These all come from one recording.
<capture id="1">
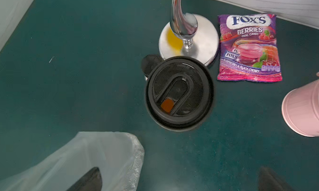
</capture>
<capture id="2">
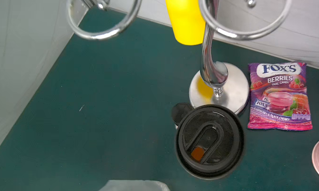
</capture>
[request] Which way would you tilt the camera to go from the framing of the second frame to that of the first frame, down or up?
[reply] down
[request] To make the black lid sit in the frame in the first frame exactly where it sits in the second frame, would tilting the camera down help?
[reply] no
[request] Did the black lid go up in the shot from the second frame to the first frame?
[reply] yes
